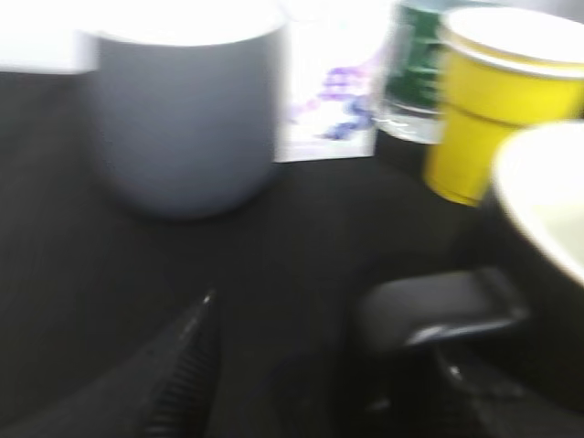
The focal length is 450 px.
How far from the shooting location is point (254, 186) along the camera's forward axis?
8.20 inches

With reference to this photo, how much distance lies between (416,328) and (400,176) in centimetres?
16.7

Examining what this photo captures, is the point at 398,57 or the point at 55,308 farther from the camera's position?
the point at 398,57

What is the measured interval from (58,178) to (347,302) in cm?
15.8

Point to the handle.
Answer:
[437,310]

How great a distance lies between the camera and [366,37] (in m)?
0.215

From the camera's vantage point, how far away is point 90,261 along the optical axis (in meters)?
0.186

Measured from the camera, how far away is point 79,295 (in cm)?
17.2

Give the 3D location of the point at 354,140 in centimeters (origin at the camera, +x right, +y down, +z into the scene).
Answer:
(3.5, -4.4, 24.8)

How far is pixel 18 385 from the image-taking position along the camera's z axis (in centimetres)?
14.4

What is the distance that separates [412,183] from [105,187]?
0.159 meters

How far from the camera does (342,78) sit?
224 mm

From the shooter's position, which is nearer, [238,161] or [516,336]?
[516,336]

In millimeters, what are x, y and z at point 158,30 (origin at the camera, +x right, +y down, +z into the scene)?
(-63, -88, 210)

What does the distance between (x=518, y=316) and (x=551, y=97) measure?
0.129 metres

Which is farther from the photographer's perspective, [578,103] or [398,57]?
[398,57]

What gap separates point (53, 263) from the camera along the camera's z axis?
0.184 metres

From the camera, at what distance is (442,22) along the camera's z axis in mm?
239
